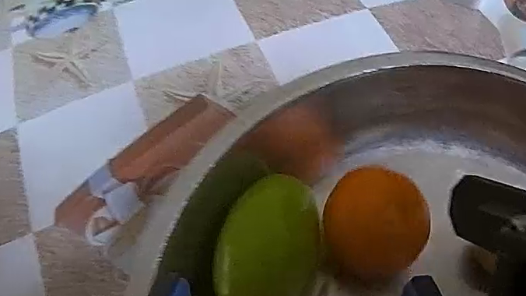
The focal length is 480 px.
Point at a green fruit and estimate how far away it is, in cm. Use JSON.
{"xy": [267, 254], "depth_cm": 15.5}
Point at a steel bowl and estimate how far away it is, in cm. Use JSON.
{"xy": [431, 117], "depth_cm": 20.2}
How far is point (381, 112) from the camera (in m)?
0.198
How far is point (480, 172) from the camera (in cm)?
19.9
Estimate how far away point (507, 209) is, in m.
0.115
